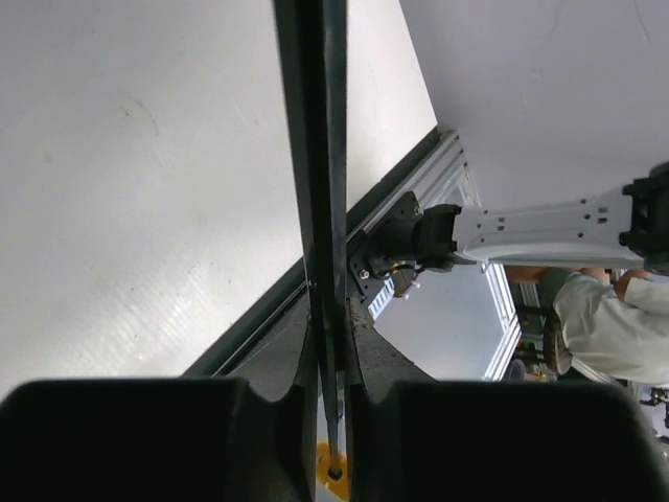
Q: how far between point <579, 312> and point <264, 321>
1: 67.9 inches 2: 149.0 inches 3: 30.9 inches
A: 1
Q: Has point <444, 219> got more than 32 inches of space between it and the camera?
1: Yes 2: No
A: 2
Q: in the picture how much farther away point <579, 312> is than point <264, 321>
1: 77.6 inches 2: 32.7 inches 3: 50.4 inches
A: 3
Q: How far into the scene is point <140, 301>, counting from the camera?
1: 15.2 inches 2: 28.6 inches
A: 1
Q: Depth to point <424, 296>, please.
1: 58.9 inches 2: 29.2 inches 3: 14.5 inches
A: 2
